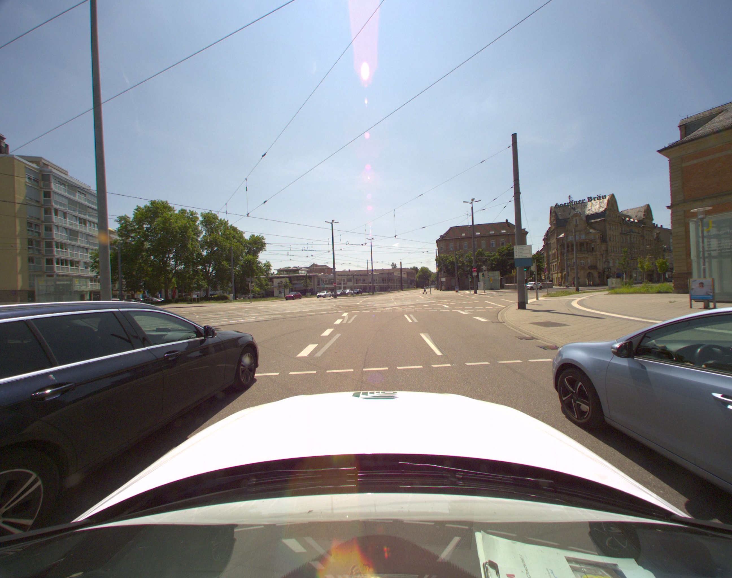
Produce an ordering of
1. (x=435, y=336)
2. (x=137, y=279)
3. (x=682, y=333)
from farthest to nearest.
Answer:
(x=137, y=279), (x=435, y=336), (x=682, y=333)

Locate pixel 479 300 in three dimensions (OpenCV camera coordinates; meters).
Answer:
(9.48, 1.18, 23.87)

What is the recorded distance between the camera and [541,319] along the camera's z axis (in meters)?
11.4

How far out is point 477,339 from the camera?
814 cm

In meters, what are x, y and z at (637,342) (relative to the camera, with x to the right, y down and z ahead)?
(2.32, 0.47, 2.38)

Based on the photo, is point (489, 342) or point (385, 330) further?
point (385, 330)

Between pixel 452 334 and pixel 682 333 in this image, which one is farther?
pixel 452 334

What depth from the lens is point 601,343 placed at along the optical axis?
9.93 feet

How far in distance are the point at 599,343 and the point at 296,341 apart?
7.16 metres

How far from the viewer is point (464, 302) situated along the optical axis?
22990 millimetres

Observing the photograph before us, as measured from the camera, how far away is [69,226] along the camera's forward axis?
48.8 meters

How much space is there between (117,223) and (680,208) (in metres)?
77.6

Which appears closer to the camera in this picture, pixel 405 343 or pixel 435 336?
pixel 405 343

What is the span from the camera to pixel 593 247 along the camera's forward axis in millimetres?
75430

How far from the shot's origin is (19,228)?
40514 mm

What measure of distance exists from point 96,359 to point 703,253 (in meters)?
22.2

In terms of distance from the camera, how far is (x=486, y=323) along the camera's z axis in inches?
438

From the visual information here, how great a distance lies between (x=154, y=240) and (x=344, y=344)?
59530 mm

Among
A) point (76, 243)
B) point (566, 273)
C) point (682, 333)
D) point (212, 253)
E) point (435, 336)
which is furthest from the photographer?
point (566, 273)

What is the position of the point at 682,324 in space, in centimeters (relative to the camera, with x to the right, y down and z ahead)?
(241, 28, 212)

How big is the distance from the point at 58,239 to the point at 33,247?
3.49 m

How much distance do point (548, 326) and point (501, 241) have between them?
78184 mm

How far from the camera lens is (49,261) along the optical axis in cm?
4689
